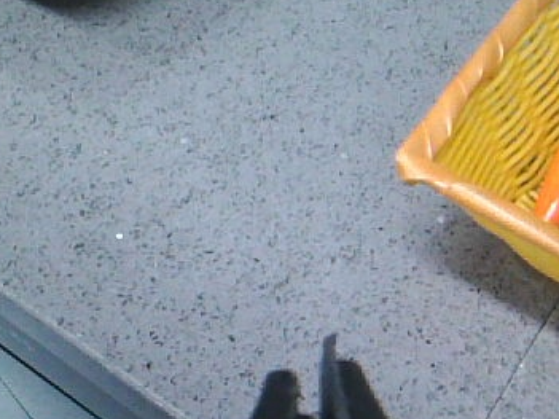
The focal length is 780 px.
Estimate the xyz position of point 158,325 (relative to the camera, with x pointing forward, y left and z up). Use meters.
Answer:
(0.331, 0.051, -0.049)

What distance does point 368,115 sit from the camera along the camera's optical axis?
400 millimetres

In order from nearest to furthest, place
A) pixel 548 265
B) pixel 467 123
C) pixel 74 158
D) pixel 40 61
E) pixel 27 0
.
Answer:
pixel 548 265 → pixel 467 123 → pixel 74 158 → pixel 40 61 → pixel 27 0

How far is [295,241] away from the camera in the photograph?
13.93 inches

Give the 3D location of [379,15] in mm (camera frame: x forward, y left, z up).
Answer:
(447, -57, 111)

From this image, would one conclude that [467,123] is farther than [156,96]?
No

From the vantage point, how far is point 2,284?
0.347m

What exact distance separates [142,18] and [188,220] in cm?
14.9

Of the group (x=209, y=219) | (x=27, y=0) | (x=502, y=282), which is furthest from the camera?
(x=27, y=0)

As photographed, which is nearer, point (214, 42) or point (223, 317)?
point (223, 317)

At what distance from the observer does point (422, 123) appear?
0.993 ft

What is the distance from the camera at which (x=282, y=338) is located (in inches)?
12.78

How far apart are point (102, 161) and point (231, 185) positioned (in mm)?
66

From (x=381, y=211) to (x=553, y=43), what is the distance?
0.360ft

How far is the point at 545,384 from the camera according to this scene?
1.008 ft

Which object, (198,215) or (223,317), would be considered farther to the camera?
(198,215)

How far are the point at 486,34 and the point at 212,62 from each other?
0.152 metres

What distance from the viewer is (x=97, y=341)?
1.074 ft

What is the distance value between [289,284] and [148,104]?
0.133 m

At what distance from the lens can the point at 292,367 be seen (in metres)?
0.316

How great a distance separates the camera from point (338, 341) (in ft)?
1.057

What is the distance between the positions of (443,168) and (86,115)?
203 millimetres

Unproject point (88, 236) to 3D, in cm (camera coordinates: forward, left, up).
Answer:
(36.0, 8.7, -1.2)
